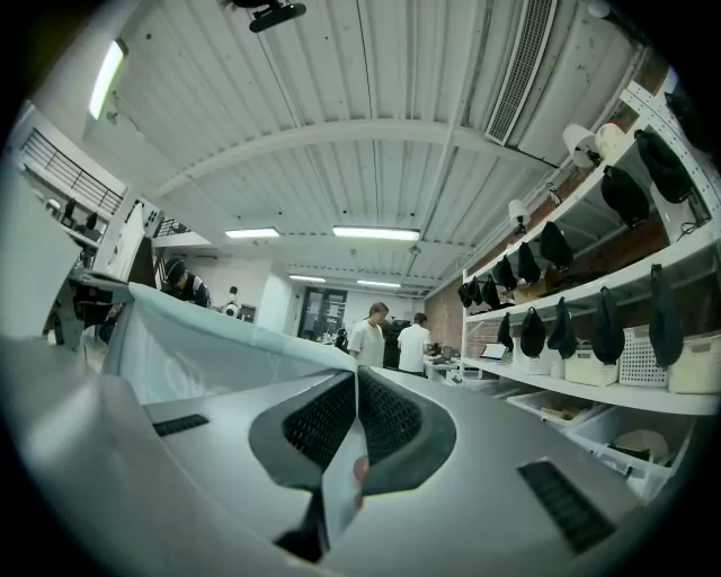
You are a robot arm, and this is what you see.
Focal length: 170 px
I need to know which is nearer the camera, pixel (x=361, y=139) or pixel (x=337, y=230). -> In the comparison between pixel (x=361, y=139) and pixel (x=337, y=230), the closer to the camera is pixel (x=361, y=139).
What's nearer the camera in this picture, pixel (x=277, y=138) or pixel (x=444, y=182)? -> Of the two, pixel (x=277, y=138) and pixel (x=444, y=182), the one nearest the camera is pixel (x=277, y=138).
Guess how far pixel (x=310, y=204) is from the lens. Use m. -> Measured from the camera, pixel (x=310, y=204) is 2.37 meters away.
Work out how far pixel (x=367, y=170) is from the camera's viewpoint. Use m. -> The range from the camera to pixel (x=367, y=170) is 1.70 meters.
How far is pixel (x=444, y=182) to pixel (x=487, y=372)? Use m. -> The distance separating pixel (x=444, y=182) and pixel (x=487, y=372) is roughly 2.07 meters.
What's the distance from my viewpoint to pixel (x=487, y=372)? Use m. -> Relative to the camera, pixel (x=487, y=372) sits at a depth of 1.33 meters.
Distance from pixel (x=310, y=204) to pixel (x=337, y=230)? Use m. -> The actual distance between pixel (x=337, y=230) and pixel (x=310, y=204) is close to 0.63 meters.
